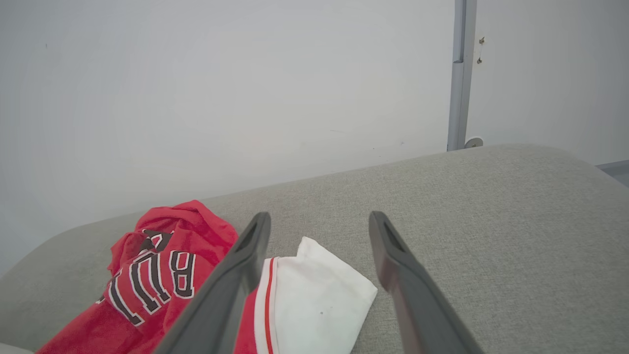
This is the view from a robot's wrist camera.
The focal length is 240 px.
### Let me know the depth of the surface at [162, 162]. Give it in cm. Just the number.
58.7

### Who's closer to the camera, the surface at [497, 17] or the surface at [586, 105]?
surface at [497, 17]

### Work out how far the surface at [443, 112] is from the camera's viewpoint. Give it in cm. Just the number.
53.5

